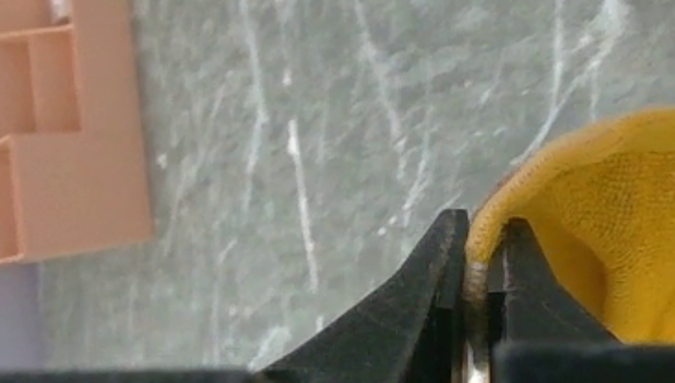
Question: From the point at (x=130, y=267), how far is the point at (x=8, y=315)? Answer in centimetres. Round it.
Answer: The segment joining the point at (x=130, y=267) and the point at (x=8, y=315) has a length of 27 centimetres.

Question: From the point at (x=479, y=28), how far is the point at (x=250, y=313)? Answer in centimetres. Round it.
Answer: The segment joining the point at (x=479, y=28) and the point at (x=250, y=313) has a length of 26 centimetres.

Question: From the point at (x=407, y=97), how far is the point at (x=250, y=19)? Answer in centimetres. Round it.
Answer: The segment joining the point at (x=407, y=97) and the point at (x=250, y=19) has a length of 16 centimetres.

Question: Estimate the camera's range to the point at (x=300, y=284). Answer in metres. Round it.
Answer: In this image, the depth of the point at (x=300, y=284) is roughly 0.48 metres.

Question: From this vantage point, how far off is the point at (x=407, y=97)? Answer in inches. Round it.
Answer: In this image, the depth of the point at (x=407, y=97) is roughly 15 inches.

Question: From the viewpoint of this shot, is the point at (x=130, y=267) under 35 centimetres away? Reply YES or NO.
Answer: NO

